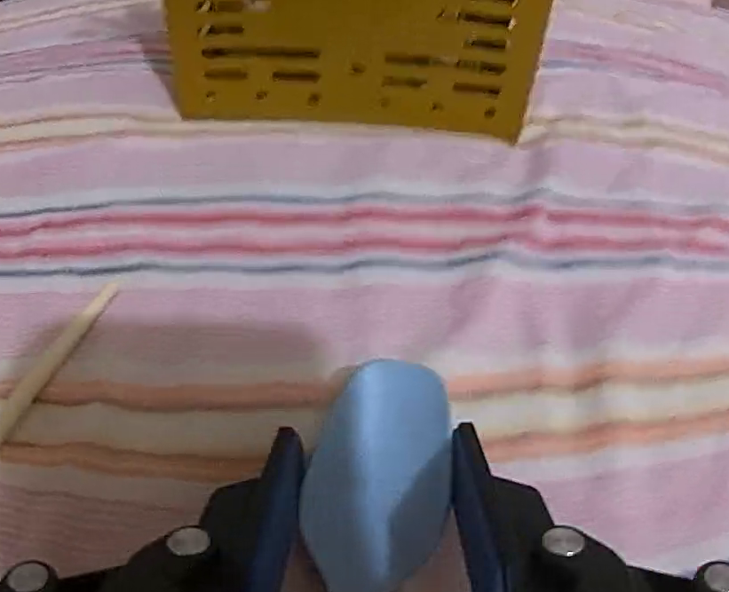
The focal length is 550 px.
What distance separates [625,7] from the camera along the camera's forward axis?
332 millimetres

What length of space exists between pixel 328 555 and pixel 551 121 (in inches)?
8.08

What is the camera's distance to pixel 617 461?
0.435 feet

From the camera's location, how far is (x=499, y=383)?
5.76 inches

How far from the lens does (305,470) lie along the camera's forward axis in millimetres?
123

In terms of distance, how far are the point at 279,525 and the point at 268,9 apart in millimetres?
178

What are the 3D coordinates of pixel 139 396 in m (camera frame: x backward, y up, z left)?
(-0.139, -0.027, 0.061)

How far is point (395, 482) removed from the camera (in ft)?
0.36

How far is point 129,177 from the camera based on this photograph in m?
0.19

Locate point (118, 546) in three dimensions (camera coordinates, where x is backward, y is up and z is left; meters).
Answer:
(-0.113, -0.061, 0.060)

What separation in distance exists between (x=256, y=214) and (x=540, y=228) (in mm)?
98

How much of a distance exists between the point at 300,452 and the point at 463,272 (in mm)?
82

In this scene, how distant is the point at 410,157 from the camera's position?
0.20 meters

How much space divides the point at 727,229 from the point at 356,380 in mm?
176

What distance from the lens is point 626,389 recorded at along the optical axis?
14.6 centimetres

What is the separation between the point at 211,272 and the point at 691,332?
6.23 inches

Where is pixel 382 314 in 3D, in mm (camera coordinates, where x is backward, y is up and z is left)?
(-158, -5, -5)

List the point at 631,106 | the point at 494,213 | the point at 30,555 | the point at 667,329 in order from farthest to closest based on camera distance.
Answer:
the point at 631,106 → the point at 494,213 → the point at 667,329 → the point at 30,555

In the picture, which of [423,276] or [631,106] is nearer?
[423,276]

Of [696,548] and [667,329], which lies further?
[667,329]

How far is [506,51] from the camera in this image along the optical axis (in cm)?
19.4

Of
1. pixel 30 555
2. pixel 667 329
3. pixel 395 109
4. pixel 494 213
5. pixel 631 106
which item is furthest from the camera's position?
pixel 631 106

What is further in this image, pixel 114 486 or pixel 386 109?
pixel 386 109
